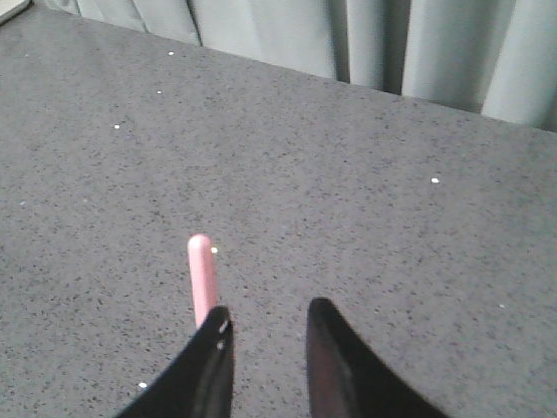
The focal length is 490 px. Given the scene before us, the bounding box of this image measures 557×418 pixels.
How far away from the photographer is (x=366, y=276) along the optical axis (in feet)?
1.28

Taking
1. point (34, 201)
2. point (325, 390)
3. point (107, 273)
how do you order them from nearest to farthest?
point (325, 390), point (107, 273), point (34, 201)

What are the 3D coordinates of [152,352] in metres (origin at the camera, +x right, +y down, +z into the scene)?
(-0.095, 0.107, 0.370)

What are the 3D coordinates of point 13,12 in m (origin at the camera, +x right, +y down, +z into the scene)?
(-0.409, -0.304, 0.758)

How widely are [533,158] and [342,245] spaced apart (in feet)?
0.63

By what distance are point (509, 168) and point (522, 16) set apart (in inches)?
5.00

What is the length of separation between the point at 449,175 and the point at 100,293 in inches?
12.54

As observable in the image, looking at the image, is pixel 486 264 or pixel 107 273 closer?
pixel 486 264

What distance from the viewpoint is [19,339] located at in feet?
1.28

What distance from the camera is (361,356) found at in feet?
0.28

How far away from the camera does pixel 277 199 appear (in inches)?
17.86

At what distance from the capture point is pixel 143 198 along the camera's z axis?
0.48 m

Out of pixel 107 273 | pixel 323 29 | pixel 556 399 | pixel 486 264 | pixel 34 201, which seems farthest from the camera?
pixel 323 29

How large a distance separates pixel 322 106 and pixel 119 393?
340mm

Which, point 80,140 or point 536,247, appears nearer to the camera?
point 536,247

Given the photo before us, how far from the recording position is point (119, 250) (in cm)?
43.8

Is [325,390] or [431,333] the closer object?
[325,390]

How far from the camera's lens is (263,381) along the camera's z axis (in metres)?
0.35

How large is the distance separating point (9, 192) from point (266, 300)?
304 mm

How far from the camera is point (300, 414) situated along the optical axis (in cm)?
33.0

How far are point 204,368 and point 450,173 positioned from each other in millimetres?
405

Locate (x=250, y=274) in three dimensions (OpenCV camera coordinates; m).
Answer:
(-0.023, 0.053, 0.405)

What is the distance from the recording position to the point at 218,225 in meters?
0.44
